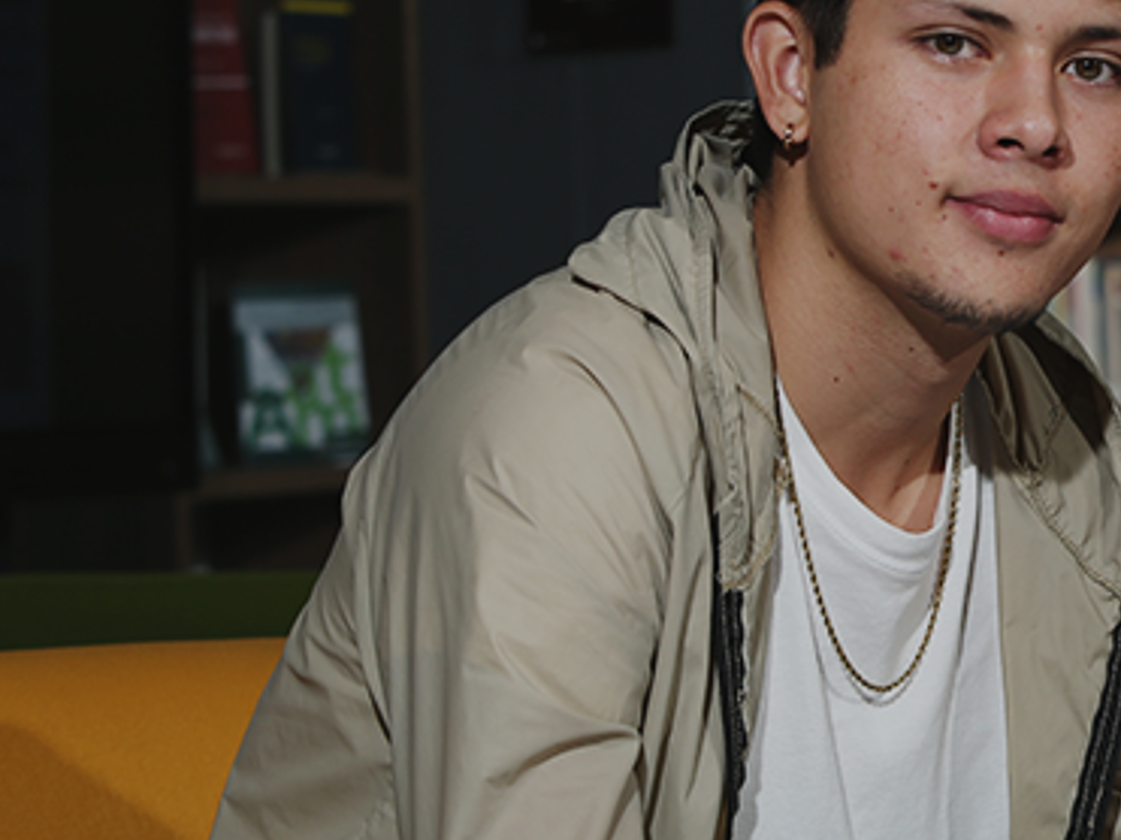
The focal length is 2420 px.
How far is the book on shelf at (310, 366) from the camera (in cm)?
362.7
